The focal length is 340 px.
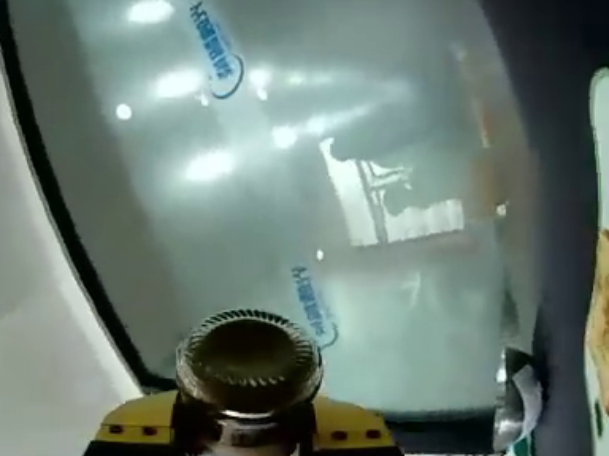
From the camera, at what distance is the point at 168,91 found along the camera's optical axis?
73.0 centimetres

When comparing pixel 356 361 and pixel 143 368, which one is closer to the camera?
pixel 356 361

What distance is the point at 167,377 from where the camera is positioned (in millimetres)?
1250

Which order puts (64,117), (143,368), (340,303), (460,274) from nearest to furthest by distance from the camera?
(460,274)
(340,303)
(64,117)
(143,368)

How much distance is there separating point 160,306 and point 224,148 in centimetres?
64.0

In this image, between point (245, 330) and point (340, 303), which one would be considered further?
point (340, 303)

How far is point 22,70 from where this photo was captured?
3.042 ft

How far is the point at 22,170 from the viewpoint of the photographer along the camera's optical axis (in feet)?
3.466

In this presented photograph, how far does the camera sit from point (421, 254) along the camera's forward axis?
2.173ft

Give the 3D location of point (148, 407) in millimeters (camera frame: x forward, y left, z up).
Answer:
(80, 44, -53)

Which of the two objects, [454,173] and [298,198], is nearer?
[454,173]

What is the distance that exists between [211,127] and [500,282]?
2.375 feet

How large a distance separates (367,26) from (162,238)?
783 millimetres

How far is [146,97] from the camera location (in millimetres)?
761

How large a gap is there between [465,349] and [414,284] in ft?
0.726

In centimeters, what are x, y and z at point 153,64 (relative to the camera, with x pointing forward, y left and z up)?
(71.3, 36.6, 42.5)

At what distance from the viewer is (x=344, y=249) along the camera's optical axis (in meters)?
0.722

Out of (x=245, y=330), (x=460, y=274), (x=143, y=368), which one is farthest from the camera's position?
(x=143, y=368)

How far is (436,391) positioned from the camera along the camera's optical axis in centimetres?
76.5

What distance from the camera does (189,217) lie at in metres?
0.855

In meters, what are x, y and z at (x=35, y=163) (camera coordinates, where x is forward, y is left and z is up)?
(1.096, 1.154, 0.298)

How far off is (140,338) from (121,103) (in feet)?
3.072

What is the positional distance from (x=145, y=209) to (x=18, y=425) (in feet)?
4.018
